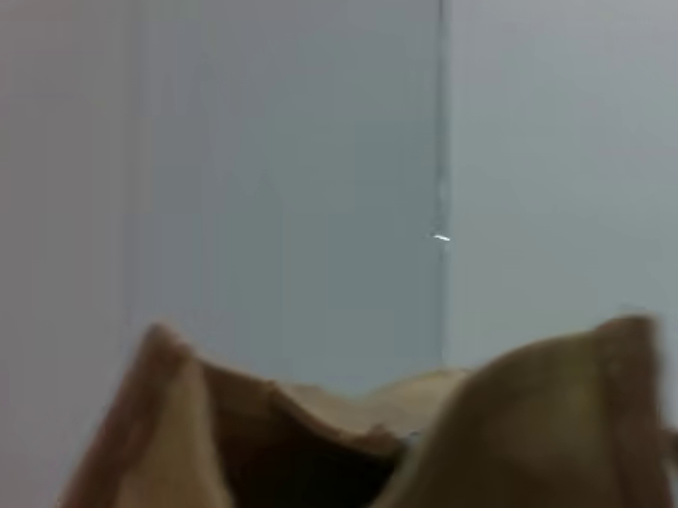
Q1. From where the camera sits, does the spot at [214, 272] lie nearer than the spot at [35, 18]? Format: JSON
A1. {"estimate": false}

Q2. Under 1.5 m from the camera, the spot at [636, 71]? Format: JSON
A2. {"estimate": true}

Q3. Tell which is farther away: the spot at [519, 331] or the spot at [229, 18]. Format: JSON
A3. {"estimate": "spot at [519, 331]"}

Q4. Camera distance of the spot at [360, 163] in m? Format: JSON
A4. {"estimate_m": 0.895}

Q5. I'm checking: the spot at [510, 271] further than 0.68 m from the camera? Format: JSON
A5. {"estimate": true}

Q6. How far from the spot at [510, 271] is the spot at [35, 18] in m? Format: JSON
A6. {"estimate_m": 0.542}

